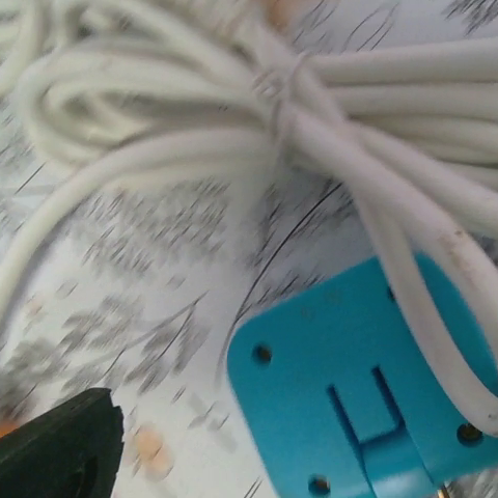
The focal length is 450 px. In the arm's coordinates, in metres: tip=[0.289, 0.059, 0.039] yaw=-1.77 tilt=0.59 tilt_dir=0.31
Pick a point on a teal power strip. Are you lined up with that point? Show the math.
Teal power strip: pixel (363, 435)
Going straight down, the gripper lands at: (335, 399)
Gap right in the picture ≈ 0.007 m
Gap up in the picture ≈ -0.008 m
Picture right, in the arm's axes = (cos(yaw), sin(yaw)) = (cos(-1.77), sin(-1.77)) = (-0.198, -0.980)
Picture up, in the arm's axes = (-sin(yaw), cos(yaw)) = (0.980, -0.198)
Move = gap right * picture right + gap up * picture up = 0.007 * (-0.198, -0.980) + (-0.008) * (0.980, -0.198) = (-0.009, -0.005) m
Target = tip + move = (0.289, 0.059) + (-0.009, -0.005) = (0.280, 0.054) m
Distance to move = sqrt((-0.009)^2 + (-0.005)^2) = 0.010 m
Lined up (within 0.02 m)? 0.010 < 0.02, so yes
